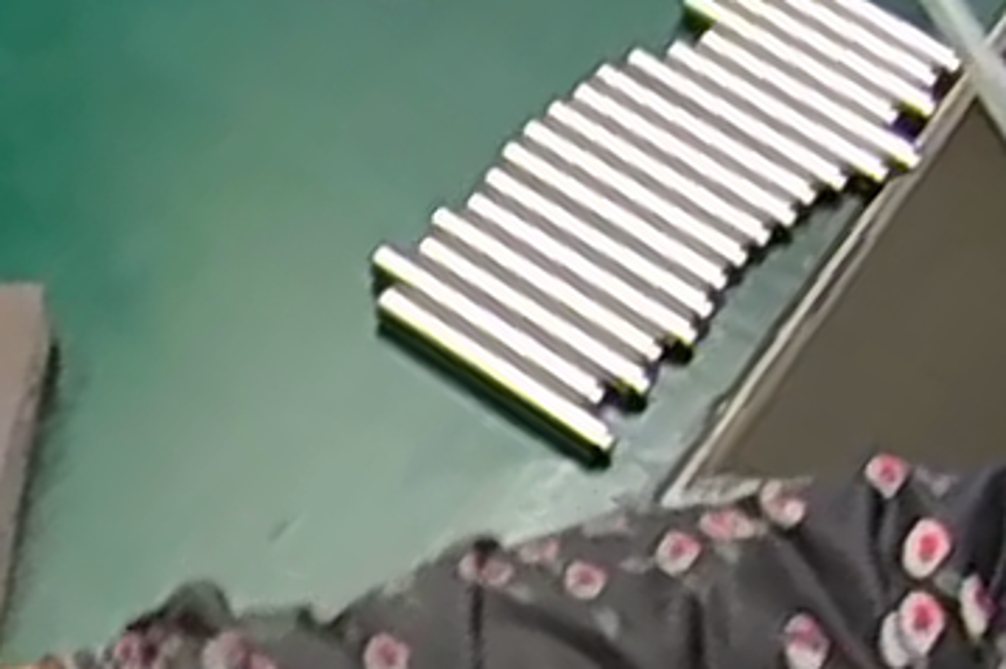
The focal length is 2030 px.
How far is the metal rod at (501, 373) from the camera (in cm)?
42.0
